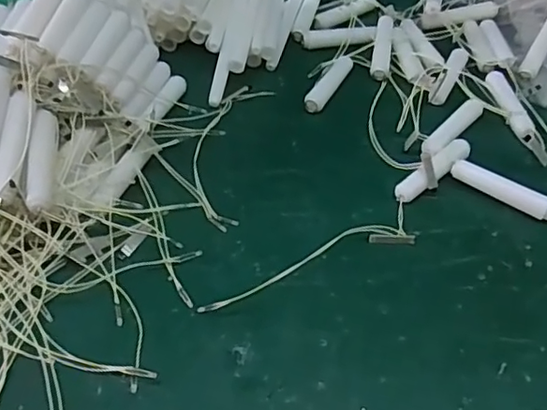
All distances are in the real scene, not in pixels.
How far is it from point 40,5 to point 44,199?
193 mm

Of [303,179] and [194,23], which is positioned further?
[194,23]

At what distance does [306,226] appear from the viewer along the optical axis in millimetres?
473

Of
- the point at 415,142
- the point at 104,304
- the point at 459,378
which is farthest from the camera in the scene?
the point at 415,142

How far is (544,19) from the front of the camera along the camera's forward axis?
645 millimetres

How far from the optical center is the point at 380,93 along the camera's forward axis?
59.8cm

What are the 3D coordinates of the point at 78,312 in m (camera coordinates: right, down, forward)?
(-0.139, 0.076, 0.419)

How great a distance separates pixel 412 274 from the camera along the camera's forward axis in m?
0.438

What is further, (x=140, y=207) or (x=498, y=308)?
(x=140, y=207)

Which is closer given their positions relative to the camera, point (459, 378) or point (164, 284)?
point (459, 378)

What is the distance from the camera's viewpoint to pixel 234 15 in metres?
0.613

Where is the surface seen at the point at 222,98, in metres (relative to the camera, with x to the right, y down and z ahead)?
(-0.051, -0.107, 0.583)

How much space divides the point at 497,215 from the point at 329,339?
0.623 feet

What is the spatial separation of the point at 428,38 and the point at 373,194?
250 mm

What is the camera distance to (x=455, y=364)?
38.8 cm

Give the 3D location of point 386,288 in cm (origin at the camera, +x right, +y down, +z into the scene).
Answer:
(8.5, 6.3, 42.9)

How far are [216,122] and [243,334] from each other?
0.232 m

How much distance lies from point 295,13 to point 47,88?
309 millimetres

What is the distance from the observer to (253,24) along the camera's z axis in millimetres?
617

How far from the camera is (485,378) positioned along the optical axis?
0.381 meters

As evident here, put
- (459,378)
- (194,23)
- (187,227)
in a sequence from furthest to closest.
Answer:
(194,23) > (187,227) > (459,378)

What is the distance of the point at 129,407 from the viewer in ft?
1.215

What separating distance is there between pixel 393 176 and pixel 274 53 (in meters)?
0.208
